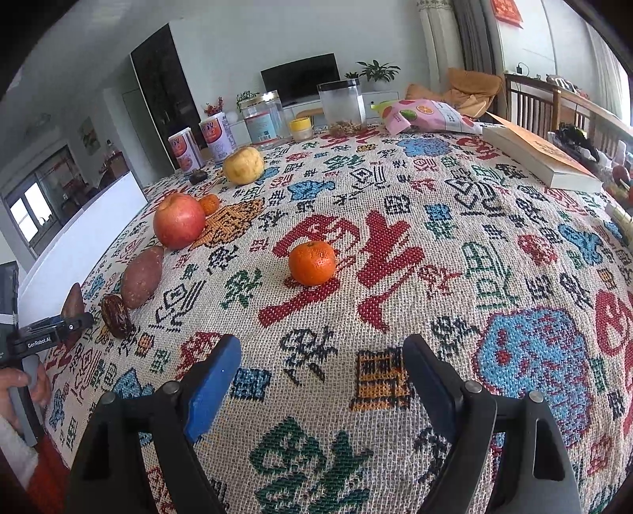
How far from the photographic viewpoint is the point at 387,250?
178 mm

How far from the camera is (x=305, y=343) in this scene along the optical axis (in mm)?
138

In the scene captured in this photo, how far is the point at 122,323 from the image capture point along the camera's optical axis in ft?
0.520

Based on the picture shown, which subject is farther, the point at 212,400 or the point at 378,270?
the point at 378,270

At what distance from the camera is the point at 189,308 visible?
181mm

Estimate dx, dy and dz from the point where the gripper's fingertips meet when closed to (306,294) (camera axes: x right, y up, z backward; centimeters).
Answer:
(-1.1, 2.1, -3.7)

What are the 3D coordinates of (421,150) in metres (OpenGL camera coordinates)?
(0.152, 0.183, -0.310)

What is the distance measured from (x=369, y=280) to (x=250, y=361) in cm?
9.3

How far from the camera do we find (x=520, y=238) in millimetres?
151

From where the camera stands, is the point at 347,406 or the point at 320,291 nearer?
the point at 347,406

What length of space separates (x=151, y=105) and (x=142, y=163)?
1408 millimetres

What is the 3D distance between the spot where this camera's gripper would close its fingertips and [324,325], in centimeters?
1.7

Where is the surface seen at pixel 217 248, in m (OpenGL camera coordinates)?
(-0.106, 0.024, -0.236)

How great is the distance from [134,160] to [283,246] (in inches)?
188.74

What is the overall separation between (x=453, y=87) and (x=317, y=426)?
8.310 ft

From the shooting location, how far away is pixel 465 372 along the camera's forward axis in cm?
10.2

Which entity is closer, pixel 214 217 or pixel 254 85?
pixel 214 217

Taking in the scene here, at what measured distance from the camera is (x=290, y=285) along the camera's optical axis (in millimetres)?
175

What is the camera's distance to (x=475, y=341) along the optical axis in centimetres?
11.2

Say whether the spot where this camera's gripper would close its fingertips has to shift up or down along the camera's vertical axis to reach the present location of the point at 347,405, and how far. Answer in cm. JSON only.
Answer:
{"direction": "down", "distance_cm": 2.9}

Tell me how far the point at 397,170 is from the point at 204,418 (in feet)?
0.977

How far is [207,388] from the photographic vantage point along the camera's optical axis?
7.2 centimetres

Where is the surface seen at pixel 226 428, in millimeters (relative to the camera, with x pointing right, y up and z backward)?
(-52, -87, -107)

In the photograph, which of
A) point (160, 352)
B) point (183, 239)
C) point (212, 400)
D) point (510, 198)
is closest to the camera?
point (212, 400)

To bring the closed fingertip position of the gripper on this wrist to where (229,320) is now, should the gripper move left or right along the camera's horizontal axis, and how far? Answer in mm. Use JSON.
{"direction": "left", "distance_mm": 66}

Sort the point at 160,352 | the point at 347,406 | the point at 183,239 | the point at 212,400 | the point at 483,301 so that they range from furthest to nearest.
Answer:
the point at 183,239 > the point at 160,352 > the point at 483,301 > the point at 347,406 > the point at 212,400

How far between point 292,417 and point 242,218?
0.730ft
